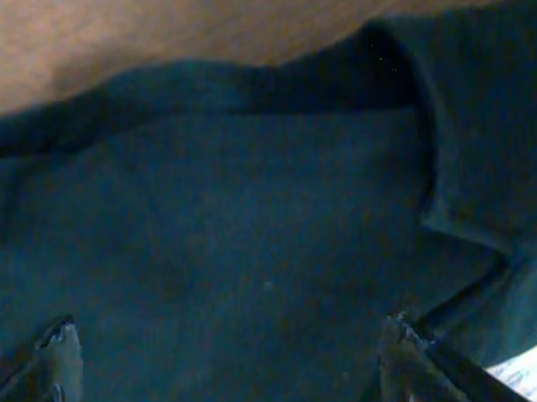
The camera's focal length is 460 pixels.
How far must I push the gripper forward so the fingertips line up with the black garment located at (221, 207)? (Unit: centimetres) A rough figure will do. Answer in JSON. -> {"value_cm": 7}
